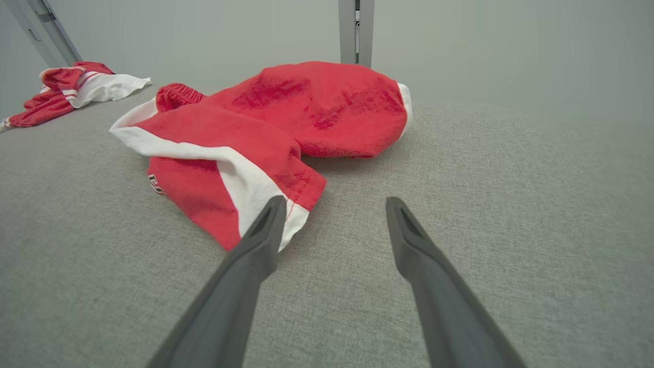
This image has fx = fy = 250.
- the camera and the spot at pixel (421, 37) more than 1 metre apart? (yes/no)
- No.
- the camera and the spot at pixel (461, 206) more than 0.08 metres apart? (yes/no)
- Yes.
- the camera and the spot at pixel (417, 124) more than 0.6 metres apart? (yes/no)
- No.
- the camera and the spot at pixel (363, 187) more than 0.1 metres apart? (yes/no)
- Yes.
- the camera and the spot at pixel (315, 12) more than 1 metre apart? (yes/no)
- No.
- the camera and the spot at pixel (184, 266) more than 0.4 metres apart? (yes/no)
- No.
